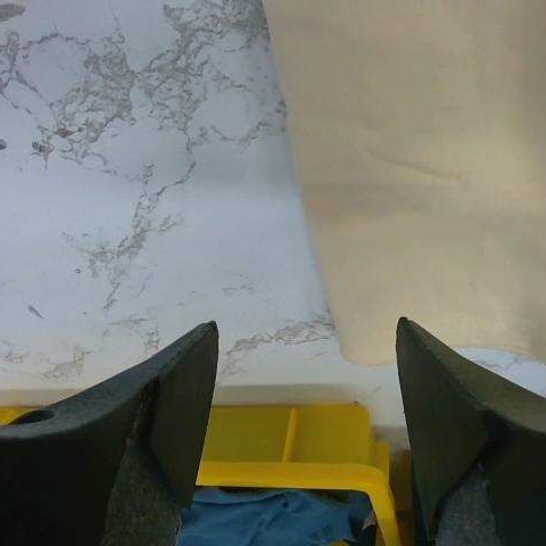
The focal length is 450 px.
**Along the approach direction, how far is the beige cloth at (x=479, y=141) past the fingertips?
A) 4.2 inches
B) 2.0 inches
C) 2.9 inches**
C)

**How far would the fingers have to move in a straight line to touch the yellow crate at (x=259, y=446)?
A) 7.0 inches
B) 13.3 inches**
A)

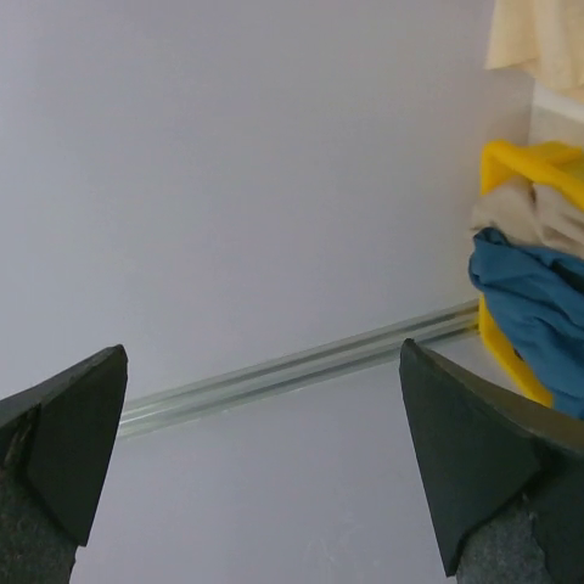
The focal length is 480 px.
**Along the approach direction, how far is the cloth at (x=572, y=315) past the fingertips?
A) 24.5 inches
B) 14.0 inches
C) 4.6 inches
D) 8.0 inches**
C)

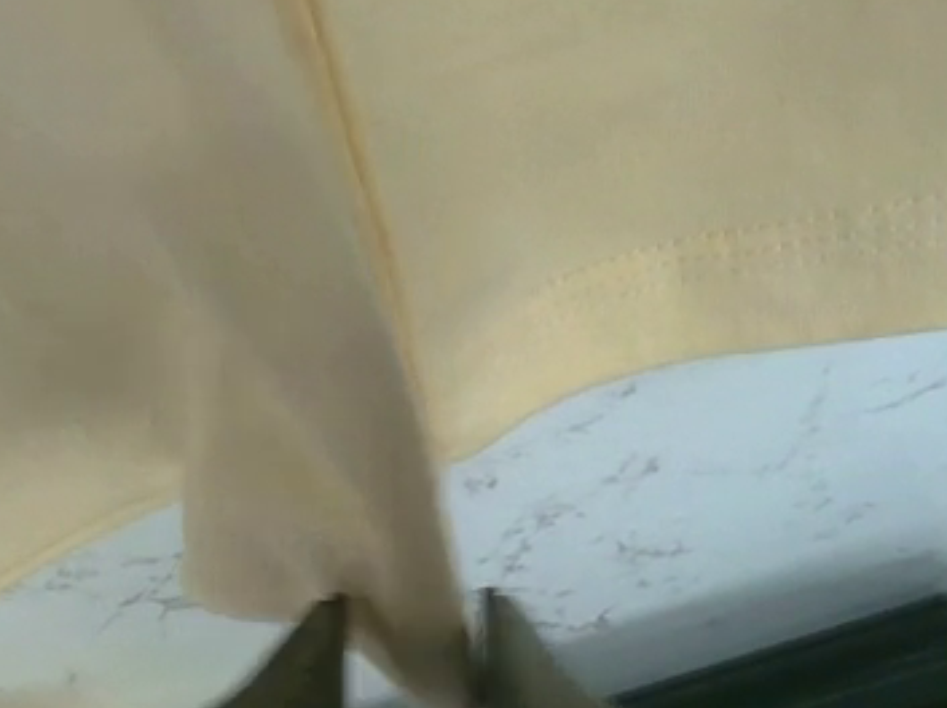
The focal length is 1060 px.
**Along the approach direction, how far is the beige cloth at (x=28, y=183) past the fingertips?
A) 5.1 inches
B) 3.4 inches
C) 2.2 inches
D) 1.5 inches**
D)

